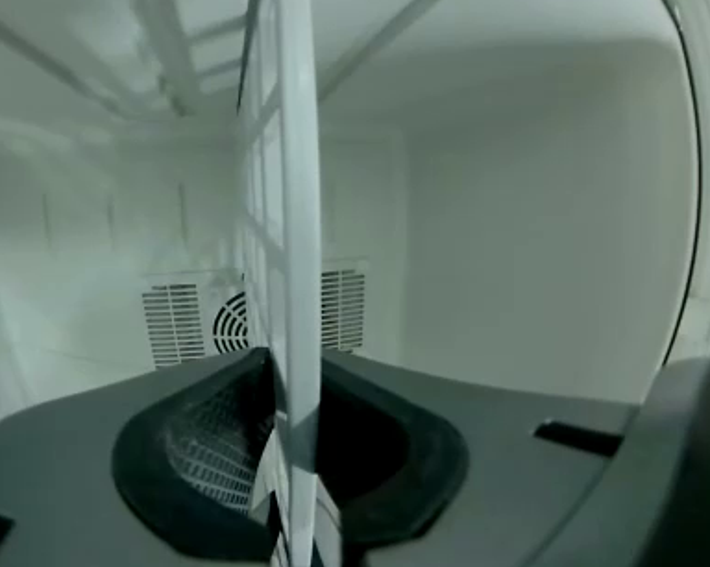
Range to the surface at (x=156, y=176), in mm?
About 152 mm
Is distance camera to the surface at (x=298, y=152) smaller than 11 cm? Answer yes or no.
Yes
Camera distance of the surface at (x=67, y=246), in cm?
About 14.1 cm
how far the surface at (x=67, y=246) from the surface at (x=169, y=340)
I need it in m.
About 0.112 m
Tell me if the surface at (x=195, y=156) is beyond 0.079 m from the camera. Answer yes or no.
Yes
